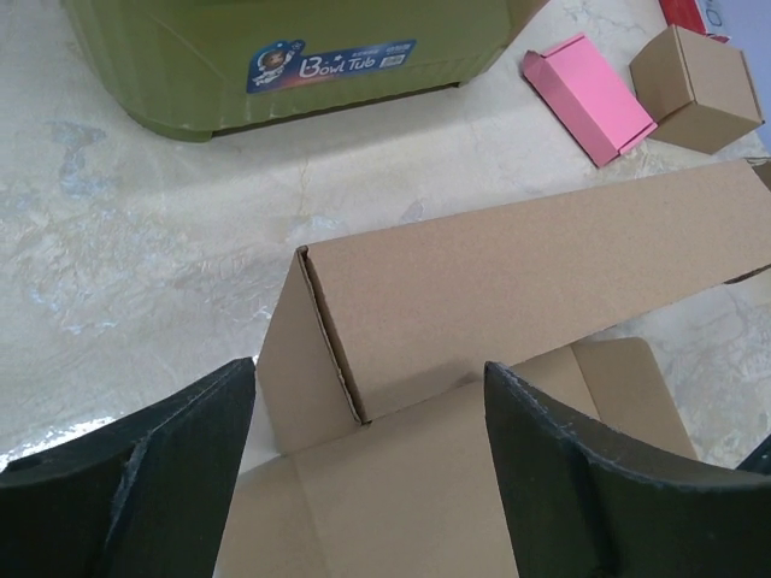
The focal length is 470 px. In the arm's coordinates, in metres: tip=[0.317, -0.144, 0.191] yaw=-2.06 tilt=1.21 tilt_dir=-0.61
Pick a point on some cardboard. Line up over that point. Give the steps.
Cardboard: at (392, 318)
Where the gripper would land: (367, 370)
Offset right in the image ≈ 0.008 m
Offset up in the image ≈ 0.018 m
Image right, in the arm's axes = (cos(yaw), sin(yaw)) = (cos(-2.06), sin(-2.06)) = (-0.470, -0.883)
Image up, in the arm's axes = (-sin(yaw), cos(yaw)) = (0.883, -0.470)
Move = offset right × image right + offset up × image up = 0.008 × (-0.470, -0.883) + 0.018 × (0.883, -0.470) = (0.012, -0.016) m
Target = tip + move = (0.317, -0.144) + (0.012, -0.016) = (0.329, -0.160) m
Distance to move = √(0.012² + (-0.016)²) = 0.02000 m
Already lined up (within 0.02 m)? 0.02000 ≥ 0.02, so no
